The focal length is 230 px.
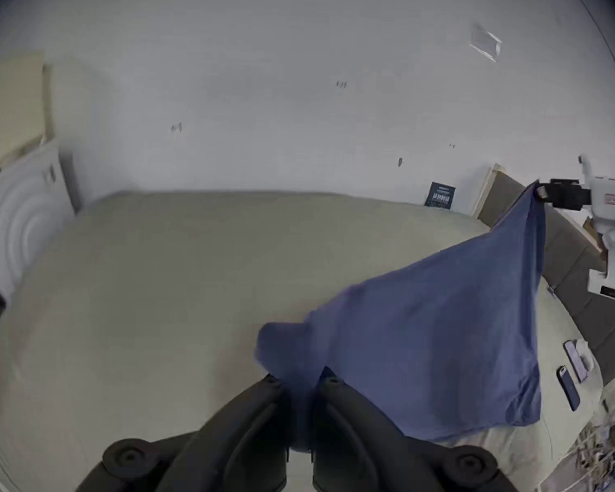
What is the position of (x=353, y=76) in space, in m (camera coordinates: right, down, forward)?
(0.180, -0.674, 0.751)

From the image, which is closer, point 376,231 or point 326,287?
point 326,287

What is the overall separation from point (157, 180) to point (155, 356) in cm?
84.4

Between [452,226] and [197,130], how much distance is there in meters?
1.155

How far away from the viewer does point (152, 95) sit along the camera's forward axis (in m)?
0.667

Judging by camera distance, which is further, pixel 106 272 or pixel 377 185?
pixel 377 185

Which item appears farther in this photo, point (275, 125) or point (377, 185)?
point (377, 185)

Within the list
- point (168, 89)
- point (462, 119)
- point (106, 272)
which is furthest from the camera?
point (462, 119)

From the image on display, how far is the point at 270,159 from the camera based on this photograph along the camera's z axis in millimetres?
906

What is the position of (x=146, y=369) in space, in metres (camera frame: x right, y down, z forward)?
(-0.278, 0.202, 0.290)

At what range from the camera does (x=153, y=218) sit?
67.3cm

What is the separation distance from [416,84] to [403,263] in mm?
788

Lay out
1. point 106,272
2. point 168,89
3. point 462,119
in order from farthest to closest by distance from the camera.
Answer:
1. point 462,119
2. point 168,89
3. point 106,272

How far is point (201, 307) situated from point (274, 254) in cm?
23.2

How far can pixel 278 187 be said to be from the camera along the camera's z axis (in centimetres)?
97.6

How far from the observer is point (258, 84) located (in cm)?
73.3

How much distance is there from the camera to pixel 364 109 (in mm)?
831

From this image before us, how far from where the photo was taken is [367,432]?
0.180 ft

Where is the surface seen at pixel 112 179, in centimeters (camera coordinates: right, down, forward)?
(-91.6, -34.7, 81.6)

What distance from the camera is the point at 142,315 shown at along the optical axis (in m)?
0.375

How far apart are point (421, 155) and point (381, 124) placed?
0.254m

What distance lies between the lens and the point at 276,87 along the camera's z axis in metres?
0.750

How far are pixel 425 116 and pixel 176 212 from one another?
109.7 cm
